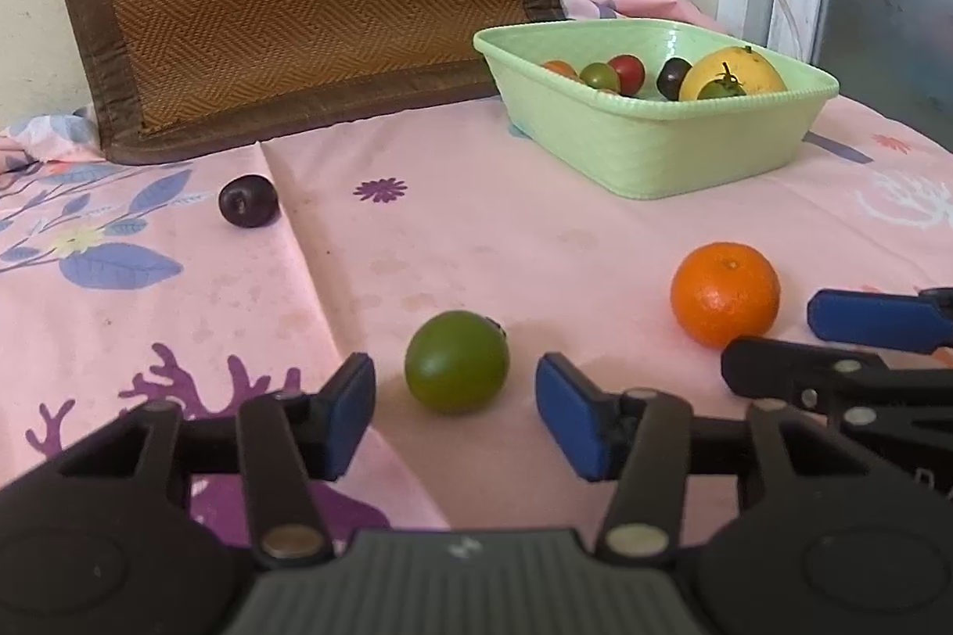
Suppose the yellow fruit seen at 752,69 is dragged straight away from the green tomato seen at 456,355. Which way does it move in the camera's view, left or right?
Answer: right
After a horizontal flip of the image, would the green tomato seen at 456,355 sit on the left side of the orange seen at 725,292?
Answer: no
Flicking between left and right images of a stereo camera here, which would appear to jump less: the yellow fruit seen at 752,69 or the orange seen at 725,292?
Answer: the yellow fruit
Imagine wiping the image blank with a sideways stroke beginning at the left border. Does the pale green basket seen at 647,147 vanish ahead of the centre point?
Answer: no
